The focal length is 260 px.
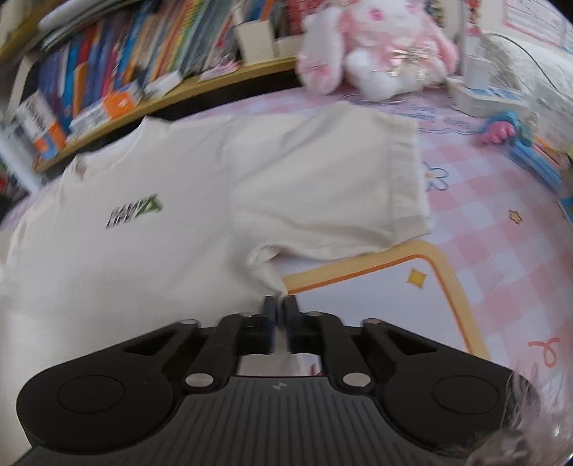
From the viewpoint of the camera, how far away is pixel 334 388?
2.14 inches

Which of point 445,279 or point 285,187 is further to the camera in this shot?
point 285,187

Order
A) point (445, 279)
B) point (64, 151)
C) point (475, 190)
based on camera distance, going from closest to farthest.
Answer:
1. point (445, 279)
2. point (475, 190)
3. point (64, 151)

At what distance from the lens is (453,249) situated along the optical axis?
167 millimetres

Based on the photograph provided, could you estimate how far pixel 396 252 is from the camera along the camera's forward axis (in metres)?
0.18

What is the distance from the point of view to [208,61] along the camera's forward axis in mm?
390

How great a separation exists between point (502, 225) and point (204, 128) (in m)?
0.37

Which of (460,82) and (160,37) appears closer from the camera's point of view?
(460,82)

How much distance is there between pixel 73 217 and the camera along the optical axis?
29.3cm

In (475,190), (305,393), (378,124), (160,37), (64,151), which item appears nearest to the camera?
(305,393)

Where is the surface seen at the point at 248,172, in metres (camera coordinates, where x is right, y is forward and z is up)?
(-0.028, 0.258, 0.064)

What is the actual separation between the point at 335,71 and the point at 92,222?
0.36m

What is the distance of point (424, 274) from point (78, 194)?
45.2cm

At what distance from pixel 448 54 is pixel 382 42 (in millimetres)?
134

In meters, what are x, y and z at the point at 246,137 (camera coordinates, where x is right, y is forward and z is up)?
(-0.035, 0.294, 0.117)

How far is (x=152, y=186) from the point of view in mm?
281

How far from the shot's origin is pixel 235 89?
1.282 ft

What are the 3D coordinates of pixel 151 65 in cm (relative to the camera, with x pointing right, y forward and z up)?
(-23.1, 37.6, 31.7)

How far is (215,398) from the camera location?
1.97 inches

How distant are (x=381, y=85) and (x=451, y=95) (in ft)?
0.40

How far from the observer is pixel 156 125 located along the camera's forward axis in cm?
35.1

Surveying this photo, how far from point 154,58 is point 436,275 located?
1.732 ft
